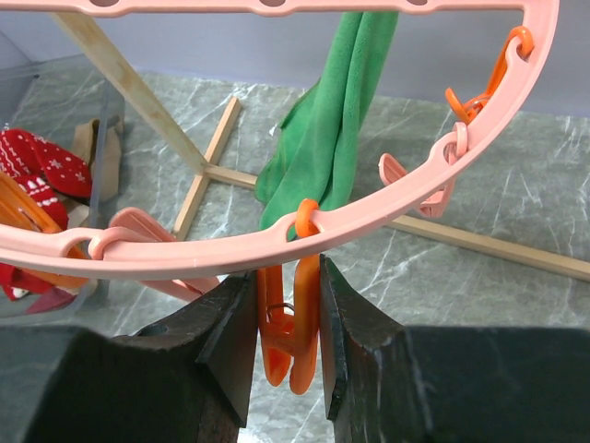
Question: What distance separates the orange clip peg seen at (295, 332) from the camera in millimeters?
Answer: Estimated at 132 millimeters.

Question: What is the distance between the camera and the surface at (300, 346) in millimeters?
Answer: About 132 millimeters.

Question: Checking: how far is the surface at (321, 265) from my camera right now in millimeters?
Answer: The camera is 131 millimeters from the surface at (321, 265).

